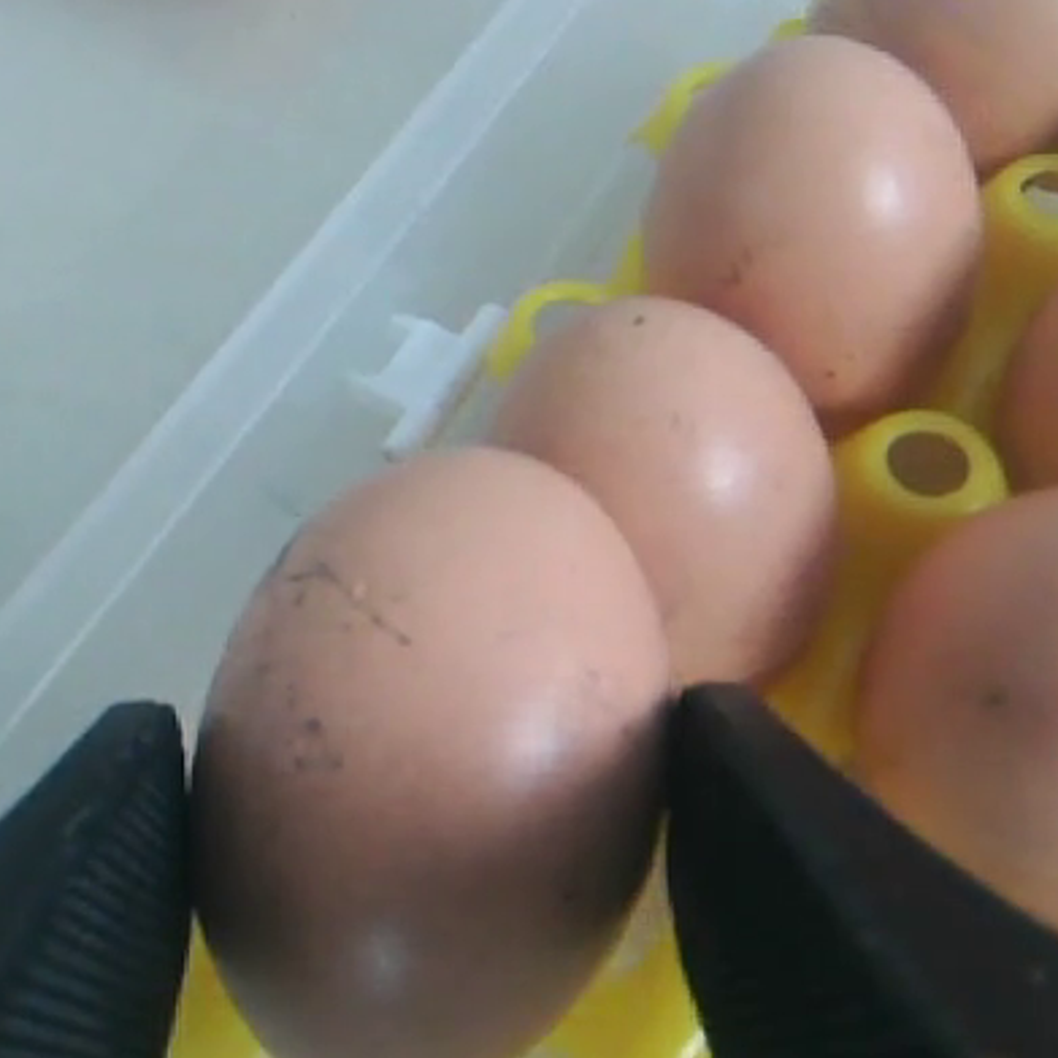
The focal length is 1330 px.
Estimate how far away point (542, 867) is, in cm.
10.1
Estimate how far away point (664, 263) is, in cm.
17.3
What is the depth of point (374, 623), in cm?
10.3
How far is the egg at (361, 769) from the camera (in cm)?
10.8
